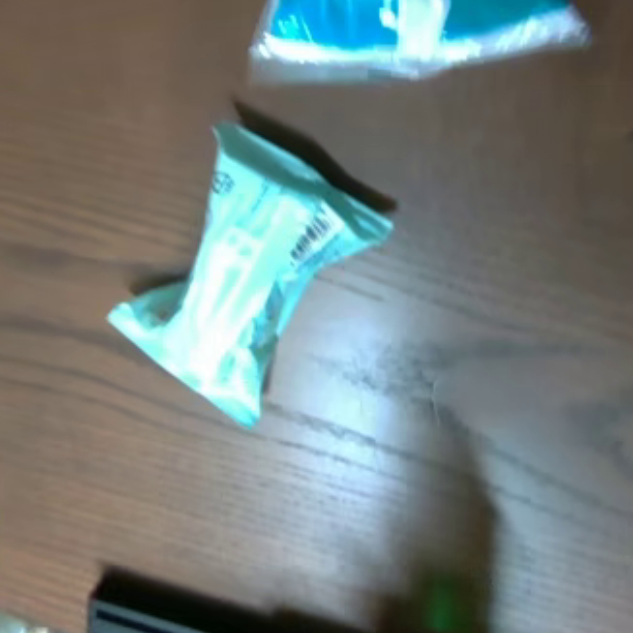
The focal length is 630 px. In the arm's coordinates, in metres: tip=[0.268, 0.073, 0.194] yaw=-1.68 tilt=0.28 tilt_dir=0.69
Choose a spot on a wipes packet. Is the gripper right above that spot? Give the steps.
Wipes packet: pixel (289, 225)
Spot straight below the gripper: (375, 253)
Offset right in the picture ≈ -0.034 m
Offset up in the picture ≈ 0.017 m
Picture right, in the arm's axes = (cos(yaw), sin(yaw)) = (cos(-1.68), sin(-1.68)) = (-0.109, -0.994)
Picture up, in the arm's axes = (-sin(yaw), cos(yaw)) = (0.994, -0.109)
Move = offset right × picture right + offset up × picture up = -0.034 × (-0.109, -0.994) + 0.017 × (0.994, -0.109) = (0.021, 0.032) m
Target = tip + move = (0.268, 0.073) + (0.021, 0.032) = (0.289, 0.105) m
Length of the move = √(0.021² + 0.032²) = 0.038 m
Lined up (within 0.02 m)? 0.038 ≥ 0.02, so no
